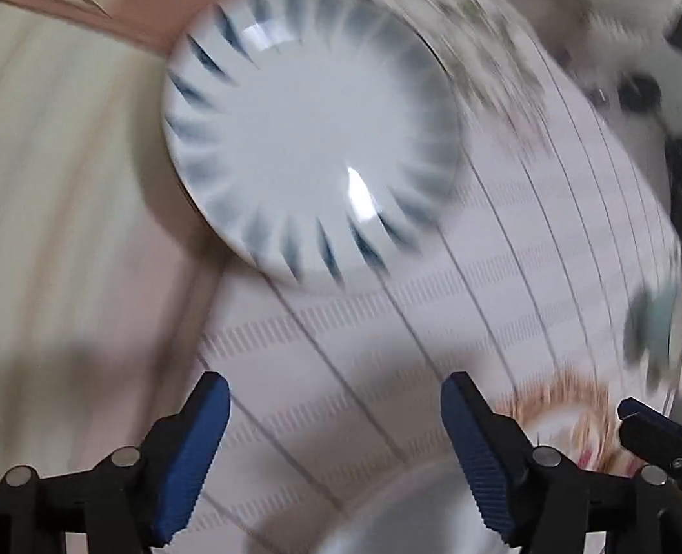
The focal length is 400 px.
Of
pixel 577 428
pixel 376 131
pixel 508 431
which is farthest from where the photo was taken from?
pixel 577 428

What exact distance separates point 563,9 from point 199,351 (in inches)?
38.96

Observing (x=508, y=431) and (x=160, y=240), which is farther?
(x=160, y=240)

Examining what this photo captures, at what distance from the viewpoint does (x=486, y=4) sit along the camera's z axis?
27.3cm

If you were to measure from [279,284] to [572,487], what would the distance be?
6.75 inches

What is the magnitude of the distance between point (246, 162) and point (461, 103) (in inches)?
6.42

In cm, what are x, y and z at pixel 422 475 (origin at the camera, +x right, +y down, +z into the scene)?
(5.4, 12.9, 23.0)

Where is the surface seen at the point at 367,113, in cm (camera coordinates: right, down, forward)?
(1.6, -9.9, 22.6)

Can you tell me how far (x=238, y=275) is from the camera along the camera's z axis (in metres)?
0.20

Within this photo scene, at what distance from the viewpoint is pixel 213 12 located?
0.18 meters

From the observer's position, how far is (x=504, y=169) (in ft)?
0.91

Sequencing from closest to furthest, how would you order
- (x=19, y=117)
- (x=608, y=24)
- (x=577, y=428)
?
(x=19, y=117), (x=577, y=428), (x=608, y=24)

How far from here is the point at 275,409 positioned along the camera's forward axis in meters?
0.21

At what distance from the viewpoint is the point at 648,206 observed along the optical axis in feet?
1.34

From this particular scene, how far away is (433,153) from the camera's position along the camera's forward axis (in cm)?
24.7

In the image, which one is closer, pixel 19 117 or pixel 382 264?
pixel 19 117

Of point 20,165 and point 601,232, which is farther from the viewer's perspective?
point 601,232

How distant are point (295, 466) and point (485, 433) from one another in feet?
0.55

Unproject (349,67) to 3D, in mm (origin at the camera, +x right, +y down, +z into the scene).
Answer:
(6, -129, 220)

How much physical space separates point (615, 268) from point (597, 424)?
178 millimetres

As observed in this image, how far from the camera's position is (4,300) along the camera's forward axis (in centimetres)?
14.6

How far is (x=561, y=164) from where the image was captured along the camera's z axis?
311mm

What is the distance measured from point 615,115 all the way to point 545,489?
2291 mm
